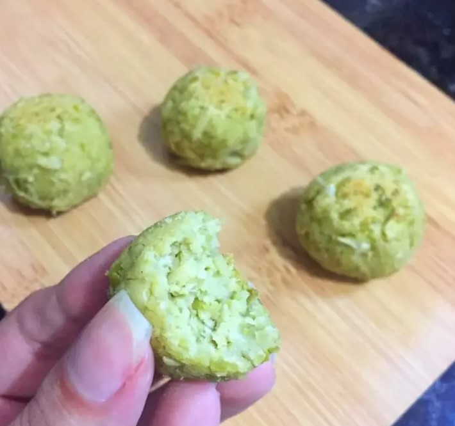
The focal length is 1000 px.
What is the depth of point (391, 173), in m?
0.245
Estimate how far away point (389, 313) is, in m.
0.247
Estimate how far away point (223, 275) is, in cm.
18.4
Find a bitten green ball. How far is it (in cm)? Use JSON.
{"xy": [194, 300], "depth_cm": 17.8}
